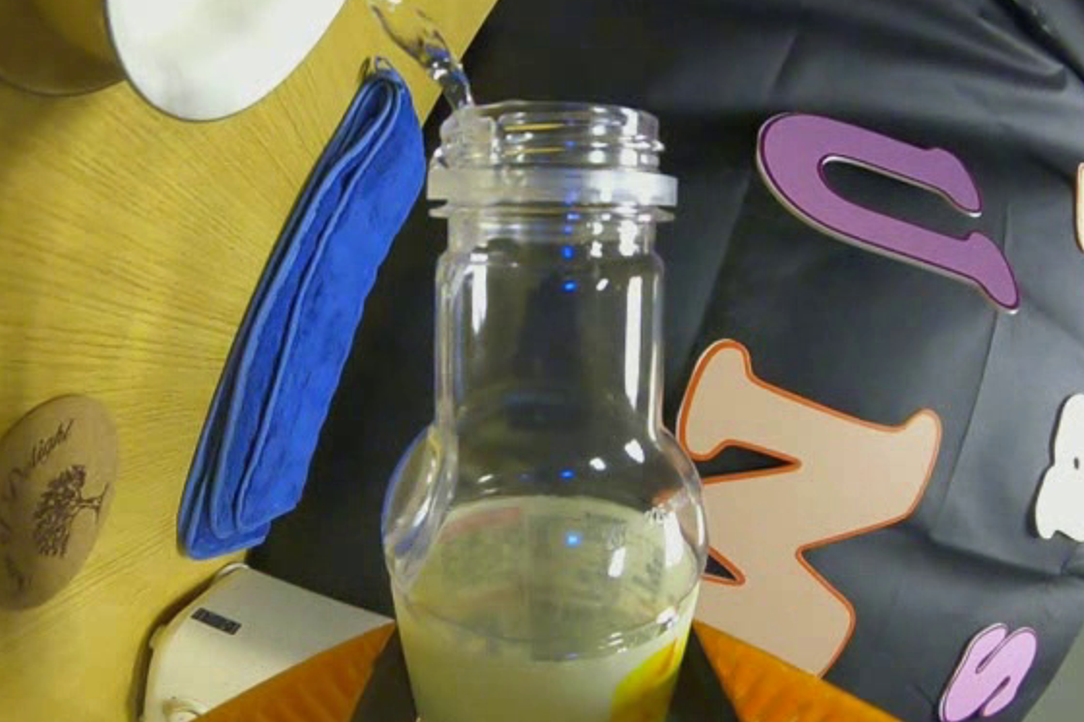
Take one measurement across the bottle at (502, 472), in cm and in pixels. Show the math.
True size ≈ 5.3 cm
Edges: (397, 472), (693, 472)
Size in pixels = 693 - 397 = 296 px
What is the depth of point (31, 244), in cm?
13.8
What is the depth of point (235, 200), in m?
0.278
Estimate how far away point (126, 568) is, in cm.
25.4
